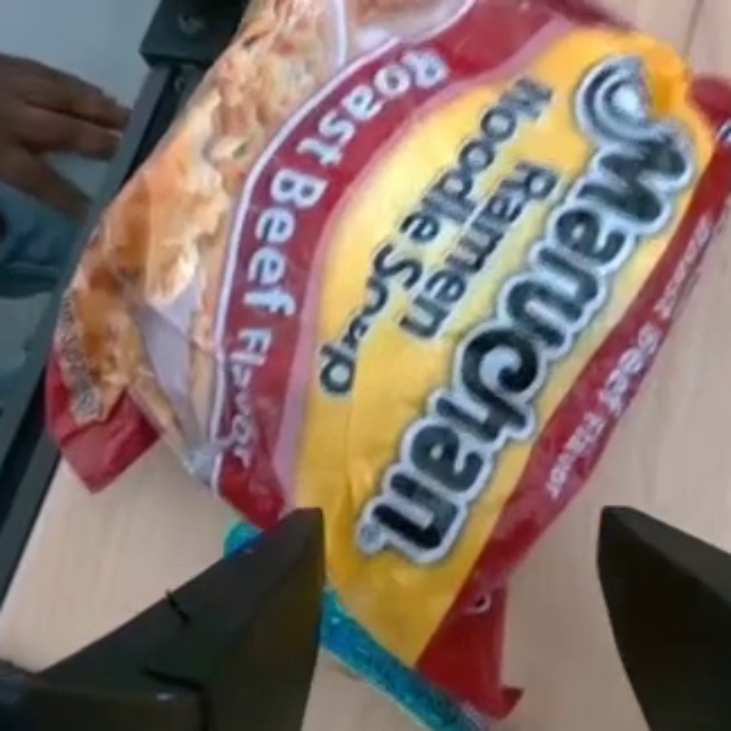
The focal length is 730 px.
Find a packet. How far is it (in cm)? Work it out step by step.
Position in the image: (389, 269)
Opposite edges: (130, 180), (628, 399)
Size in the image = √((628 − 130)² + (399 − 180)²) = 544 px
Physical size ≈ 9.7 cm
Depth = focal length × physical size ÷ size in the image = 730 × 9.7 ÷ 544 = 13.0 cm
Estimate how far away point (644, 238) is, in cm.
12.0
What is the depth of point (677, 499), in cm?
13.9
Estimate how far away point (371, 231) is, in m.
0.12
